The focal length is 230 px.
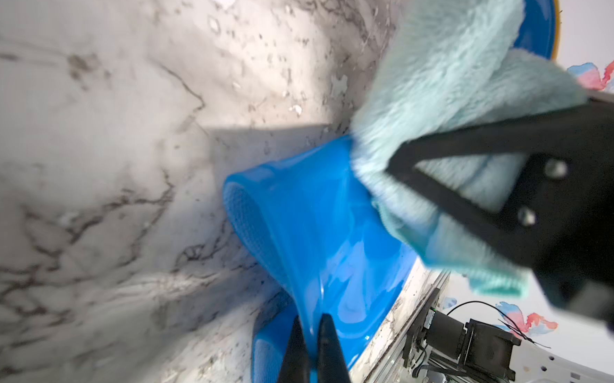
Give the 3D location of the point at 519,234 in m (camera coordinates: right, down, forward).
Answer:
(0.084, 0.016, 0.093)

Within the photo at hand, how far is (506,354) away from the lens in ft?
1.258

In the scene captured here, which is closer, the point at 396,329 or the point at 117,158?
the point at 117,158

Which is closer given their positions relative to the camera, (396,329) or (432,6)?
(432,6)

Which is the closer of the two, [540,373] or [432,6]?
[432,6]

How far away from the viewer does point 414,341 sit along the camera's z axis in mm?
398

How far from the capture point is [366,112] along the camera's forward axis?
0.299 feet

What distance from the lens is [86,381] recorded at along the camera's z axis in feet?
0.219

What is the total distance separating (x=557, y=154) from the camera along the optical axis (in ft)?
0.258

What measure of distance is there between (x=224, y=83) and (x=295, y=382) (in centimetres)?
8.9

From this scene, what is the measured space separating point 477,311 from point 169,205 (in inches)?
34.19

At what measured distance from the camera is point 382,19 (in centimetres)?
14.4

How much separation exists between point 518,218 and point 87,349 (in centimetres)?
15.2

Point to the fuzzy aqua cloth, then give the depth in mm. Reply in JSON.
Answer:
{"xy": [439, 98], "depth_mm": 85}

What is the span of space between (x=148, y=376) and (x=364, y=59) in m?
0.170

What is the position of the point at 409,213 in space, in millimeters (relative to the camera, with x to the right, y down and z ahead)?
(49, 10, 111)

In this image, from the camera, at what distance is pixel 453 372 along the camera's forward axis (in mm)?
411

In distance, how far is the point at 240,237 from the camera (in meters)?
0.090
